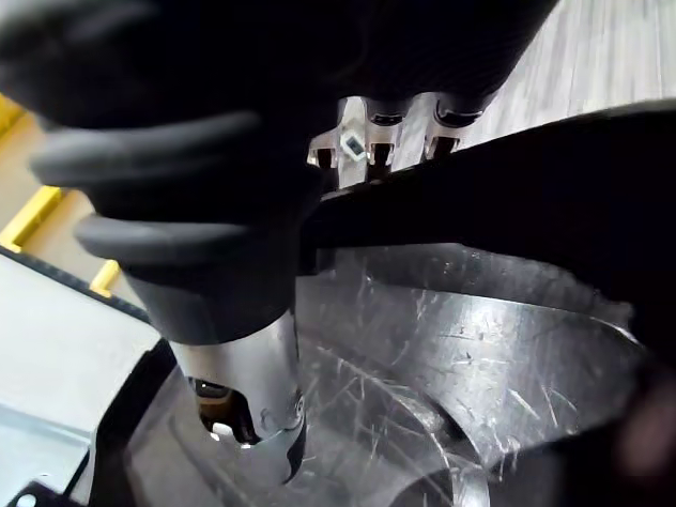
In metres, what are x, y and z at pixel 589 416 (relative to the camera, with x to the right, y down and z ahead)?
(0.088, 0.057, 0.116)

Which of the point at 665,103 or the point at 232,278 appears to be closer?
the point at 232,278

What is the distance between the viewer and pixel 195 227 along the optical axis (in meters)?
0.05

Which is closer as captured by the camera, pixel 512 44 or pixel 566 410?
pixel 512 44

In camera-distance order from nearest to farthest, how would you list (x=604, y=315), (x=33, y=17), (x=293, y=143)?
(x=33, y=17)
(x=293, y=143)
(x=604, y=315)

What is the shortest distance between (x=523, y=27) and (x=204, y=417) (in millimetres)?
110

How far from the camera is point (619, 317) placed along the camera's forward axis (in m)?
0.12

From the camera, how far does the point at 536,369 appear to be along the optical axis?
13.4 cm

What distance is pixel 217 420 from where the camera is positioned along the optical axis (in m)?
0.08

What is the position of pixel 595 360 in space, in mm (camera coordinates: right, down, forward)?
(93, 39, 121)

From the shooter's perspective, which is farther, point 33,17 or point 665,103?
point 665,103

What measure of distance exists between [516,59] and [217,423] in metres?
0.11

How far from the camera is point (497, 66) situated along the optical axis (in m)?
0.07

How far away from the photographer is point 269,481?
0.249ft

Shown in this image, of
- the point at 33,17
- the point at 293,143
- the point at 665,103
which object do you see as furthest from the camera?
the point at 665,103

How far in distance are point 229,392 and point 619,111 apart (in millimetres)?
134

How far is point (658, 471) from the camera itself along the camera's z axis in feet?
0.32

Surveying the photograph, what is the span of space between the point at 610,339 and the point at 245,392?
128mm

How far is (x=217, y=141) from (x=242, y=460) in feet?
0.24

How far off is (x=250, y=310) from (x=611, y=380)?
127 millimetres

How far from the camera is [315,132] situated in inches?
2.45

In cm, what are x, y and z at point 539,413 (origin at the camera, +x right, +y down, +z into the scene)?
(8.0, 6.4, 13.1)

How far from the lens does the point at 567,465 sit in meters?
0.14
